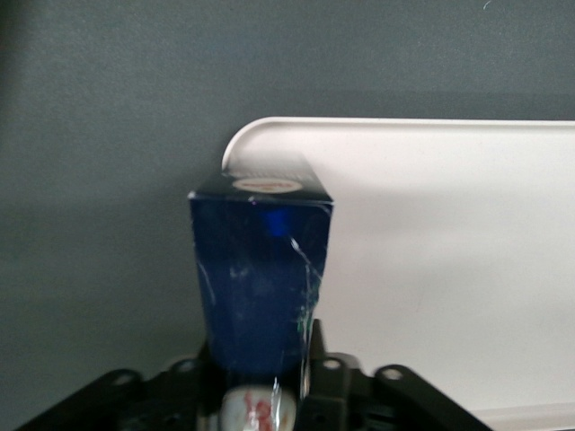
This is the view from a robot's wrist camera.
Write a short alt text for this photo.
Dark blue box held by a robot gripper at the edge of a pale tray.
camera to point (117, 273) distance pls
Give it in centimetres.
~23.6 centimetres
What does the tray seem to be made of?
Smooth plastic, by the look of it
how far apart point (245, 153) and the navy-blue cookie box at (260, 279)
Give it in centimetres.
~13.7 centimetres
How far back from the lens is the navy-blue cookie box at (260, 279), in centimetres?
~10.3 centimetres
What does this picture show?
A black gripper holds a shiny dark blue box near the rounded corner of a whitish tray on a dark grey surface.
